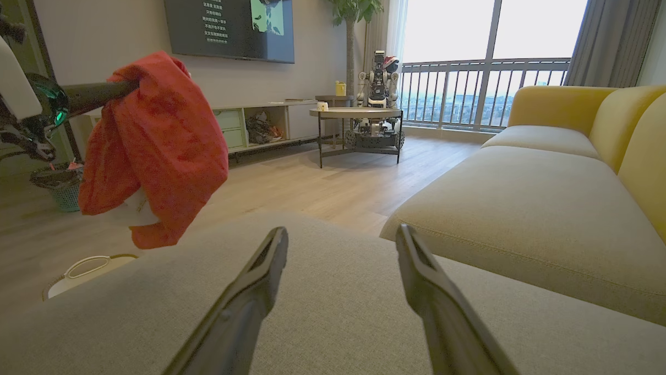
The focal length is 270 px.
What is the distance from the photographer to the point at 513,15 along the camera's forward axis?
3081 millimetres

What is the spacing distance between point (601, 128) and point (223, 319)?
2346mm

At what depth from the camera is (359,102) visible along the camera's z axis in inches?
118.86

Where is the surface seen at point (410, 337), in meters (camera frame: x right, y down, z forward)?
(0.077, 0.149, 0.258)

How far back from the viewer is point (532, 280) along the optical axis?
0.465 meters

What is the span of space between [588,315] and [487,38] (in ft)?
12.698

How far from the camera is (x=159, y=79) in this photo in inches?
11.91

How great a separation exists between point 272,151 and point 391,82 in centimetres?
144.9

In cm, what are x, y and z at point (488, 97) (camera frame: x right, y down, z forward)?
(192.5, -111.4, 341.0)

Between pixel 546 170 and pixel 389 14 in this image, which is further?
pixel 389 14

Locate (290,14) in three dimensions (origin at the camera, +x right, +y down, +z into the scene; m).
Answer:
(-0.406, -1.677, 2.773)

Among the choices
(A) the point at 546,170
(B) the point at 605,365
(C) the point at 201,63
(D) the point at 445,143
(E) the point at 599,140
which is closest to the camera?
(B) the point at 605,365

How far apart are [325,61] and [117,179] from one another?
11.225 ft

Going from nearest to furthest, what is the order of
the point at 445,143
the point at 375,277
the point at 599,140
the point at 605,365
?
1. the point at 605,365
2. the point at 375,277
3. the point at 599,140
4. the point at 445,143

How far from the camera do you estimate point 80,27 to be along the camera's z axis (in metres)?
1.688

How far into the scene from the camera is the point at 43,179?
144.1 centimetres

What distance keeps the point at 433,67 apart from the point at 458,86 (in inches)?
16.73

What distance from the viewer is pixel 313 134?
2.948 meters

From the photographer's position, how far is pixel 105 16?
177.5 cm

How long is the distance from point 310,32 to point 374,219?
258.6 centimetres

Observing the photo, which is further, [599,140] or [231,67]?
[231,67]

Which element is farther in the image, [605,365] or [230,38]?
[230,38]

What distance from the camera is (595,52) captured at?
2536mm
